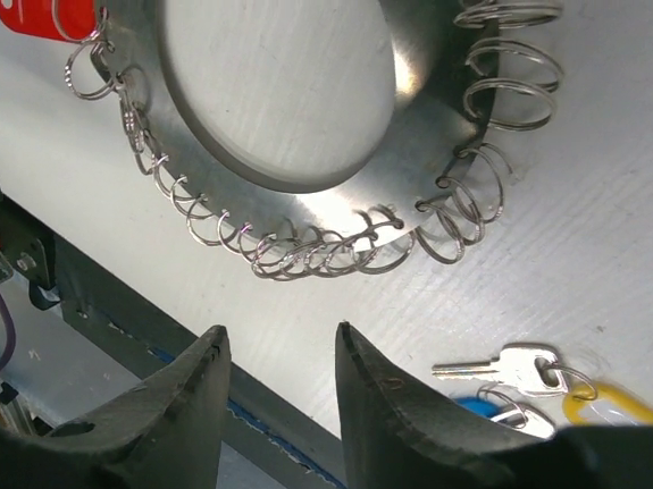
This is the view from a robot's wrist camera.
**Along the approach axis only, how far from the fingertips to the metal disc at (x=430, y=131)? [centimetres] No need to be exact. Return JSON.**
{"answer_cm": 4}

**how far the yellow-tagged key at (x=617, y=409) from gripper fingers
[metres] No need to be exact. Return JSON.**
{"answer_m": 0.13}

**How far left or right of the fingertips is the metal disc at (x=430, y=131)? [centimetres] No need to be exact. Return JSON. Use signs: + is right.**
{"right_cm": 4}

